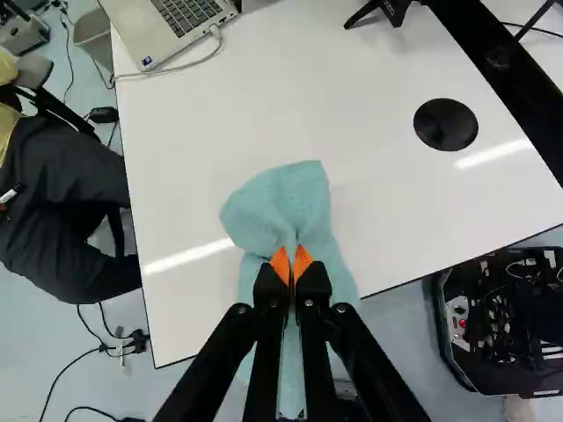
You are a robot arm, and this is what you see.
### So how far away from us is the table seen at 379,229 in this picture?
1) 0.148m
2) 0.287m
2) 0.287m

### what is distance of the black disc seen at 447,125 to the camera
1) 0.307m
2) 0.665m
1) 0.307m

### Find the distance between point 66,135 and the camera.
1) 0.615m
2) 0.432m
1) 0.615m

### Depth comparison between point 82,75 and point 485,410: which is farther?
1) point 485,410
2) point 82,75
2) point 82,75

